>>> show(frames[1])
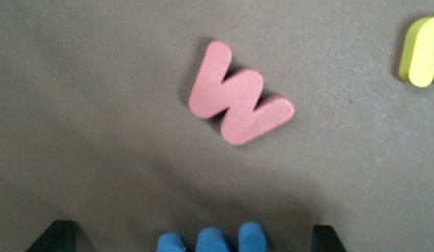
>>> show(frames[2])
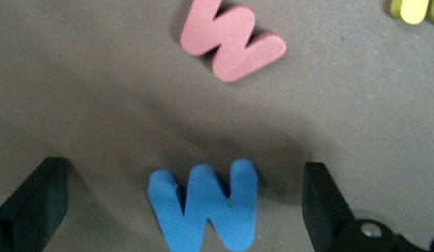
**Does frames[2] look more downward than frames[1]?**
Yes

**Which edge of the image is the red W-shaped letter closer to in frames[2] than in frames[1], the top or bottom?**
Top

